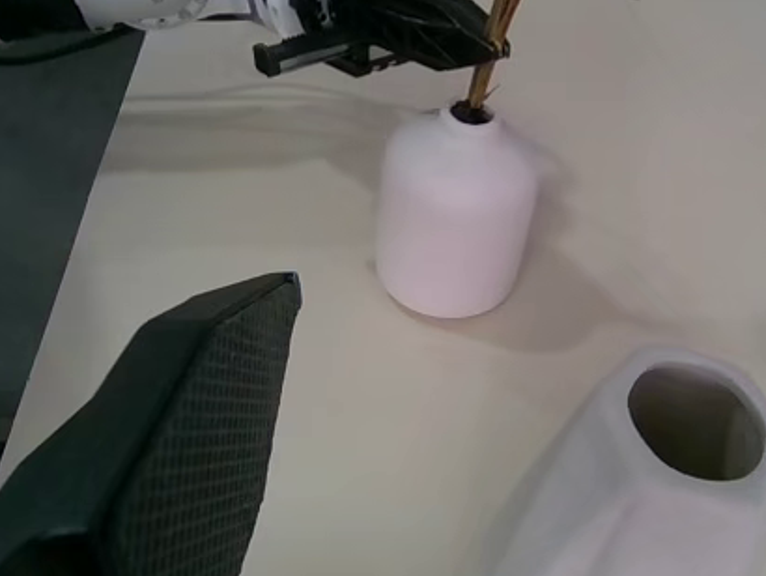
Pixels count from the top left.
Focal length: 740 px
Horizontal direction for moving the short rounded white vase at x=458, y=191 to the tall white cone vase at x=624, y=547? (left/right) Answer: right
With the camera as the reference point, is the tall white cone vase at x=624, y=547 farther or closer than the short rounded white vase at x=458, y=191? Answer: closer
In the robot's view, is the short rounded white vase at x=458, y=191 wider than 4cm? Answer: yes
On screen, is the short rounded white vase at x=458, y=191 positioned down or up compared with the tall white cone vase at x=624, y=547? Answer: up
